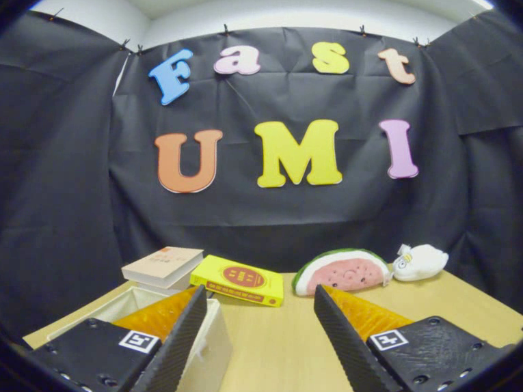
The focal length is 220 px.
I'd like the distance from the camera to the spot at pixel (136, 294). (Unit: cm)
The camera is 34.0 cm from the spot at pixel (136, 294).
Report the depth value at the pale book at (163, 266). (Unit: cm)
Depth: 57.9 cm.
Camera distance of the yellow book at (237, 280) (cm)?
It's 57.3 cm away.
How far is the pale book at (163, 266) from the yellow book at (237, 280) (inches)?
Roughly 8.9 in in a straight line.
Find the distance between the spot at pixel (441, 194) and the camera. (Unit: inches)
It's about 31.0 in away.
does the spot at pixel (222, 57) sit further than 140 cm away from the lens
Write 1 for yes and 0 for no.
0
